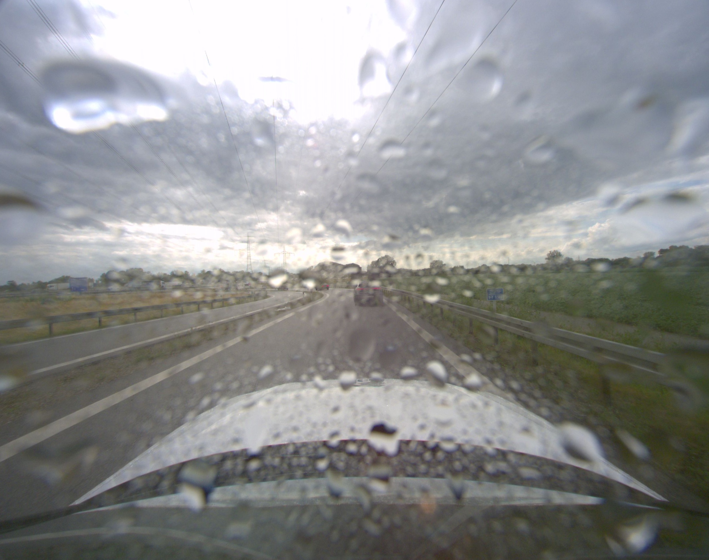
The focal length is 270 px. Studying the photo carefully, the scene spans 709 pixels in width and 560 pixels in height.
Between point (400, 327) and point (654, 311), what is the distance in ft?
66.7

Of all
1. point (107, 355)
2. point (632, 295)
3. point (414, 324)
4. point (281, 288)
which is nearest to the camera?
point (107, 355)

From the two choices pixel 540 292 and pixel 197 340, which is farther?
pixel 540 292

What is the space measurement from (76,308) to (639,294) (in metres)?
62.6

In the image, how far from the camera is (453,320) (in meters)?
8.62

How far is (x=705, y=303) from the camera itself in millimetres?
21977

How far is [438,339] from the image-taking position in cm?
656

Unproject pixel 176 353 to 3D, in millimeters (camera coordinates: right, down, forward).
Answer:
(-4073, 1652, 5900)

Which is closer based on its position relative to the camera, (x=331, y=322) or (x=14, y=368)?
(x=14, y=368)

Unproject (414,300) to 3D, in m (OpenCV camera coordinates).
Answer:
(3.64, 1.48, 17.66)

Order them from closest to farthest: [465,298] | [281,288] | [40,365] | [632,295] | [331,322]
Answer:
[40,365]
[331,322]
[465,298]
[632,295]
[281,288]

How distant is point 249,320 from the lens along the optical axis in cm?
1145

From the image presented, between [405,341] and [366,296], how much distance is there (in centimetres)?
907

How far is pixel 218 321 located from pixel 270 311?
346 cm

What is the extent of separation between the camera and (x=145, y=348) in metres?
6.37

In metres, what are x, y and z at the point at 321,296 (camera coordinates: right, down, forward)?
(-4.47, 2.09, 31.13)

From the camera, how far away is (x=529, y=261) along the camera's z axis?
7.15 metres

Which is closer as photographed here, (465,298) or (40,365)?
(40,365)

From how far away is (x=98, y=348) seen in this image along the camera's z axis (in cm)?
708

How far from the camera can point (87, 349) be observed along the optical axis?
7003 millimetres

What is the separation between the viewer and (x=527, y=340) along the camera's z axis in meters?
4.75

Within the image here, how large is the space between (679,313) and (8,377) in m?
28.0

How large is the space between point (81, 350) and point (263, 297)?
113ft
